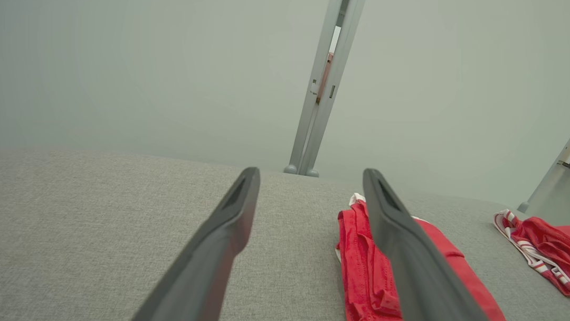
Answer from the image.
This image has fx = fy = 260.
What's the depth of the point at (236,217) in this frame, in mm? ~81 mm
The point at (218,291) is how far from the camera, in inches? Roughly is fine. ~3 in
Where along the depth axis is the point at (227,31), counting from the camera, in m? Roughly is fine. ~0.62 m
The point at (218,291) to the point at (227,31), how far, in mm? ~661 mm
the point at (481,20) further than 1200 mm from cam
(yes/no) no
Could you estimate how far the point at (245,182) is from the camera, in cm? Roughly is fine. ~10 cm
